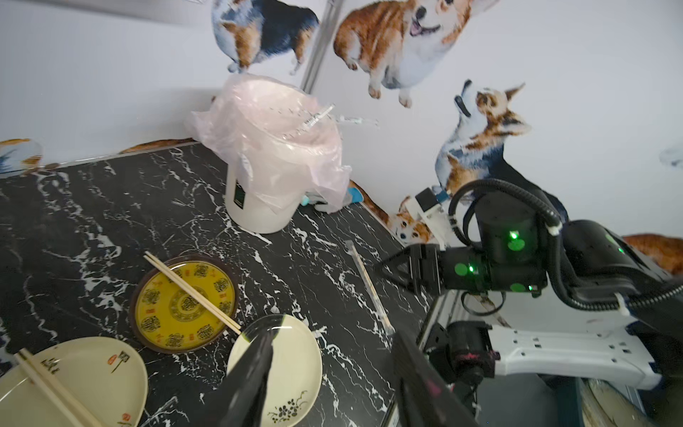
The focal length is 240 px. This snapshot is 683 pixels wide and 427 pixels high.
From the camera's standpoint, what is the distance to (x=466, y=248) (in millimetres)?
325

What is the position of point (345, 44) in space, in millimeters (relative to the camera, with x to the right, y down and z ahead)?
(35, -458, 712)

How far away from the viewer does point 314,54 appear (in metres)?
0.76

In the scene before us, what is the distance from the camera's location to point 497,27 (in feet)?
1.66

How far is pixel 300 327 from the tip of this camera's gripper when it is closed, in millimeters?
361

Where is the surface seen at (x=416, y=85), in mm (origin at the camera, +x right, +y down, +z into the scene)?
(219, -308, 636)

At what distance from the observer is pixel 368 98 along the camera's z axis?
726mm

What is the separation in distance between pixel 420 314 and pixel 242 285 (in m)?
0.41

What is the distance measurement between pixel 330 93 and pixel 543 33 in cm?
53.8

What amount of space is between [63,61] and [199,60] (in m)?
0.22

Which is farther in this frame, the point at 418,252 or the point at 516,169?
the point at 516,169

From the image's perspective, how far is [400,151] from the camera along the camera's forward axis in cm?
71.8

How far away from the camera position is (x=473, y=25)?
528mm

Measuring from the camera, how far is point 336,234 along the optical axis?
2.059 feet

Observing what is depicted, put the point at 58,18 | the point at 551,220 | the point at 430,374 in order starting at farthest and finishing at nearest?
the point at 58,18 > the point at 551,220 > the point at 430,374

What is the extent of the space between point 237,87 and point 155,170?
284 mm

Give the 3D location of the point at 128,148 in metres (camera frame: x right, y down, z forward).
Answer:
(-0.467, -0.127, 0.540)

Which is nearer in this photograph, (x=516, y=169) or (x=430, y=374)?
(x=430, y=374)

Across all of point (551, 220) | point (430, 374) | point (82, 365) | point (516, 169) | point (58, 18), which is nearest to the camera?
point (430, 374)

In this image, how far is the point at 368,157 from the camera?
2.584 ft

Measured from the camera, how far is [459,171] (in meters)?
0.63

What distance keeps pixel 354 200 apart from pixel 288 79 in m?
0.42

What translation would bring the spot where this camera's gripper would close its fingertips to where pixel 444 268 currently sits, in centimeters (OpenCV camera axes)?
(15.0, 2.6, 23.0)

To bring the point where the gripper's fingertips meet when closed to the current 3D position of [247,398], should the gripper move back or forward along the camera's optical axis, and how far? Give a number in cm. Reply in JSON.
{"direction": "back", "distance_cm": 3.1}

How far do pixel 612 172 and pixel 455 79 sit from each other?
0.35 metres

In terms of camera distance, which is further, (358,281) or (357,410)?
(358,281)

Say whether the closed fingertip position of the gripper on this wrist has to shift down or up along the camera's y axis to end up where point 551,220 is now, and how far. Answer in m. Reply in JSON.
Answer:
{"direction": "up", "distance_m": 0.040}
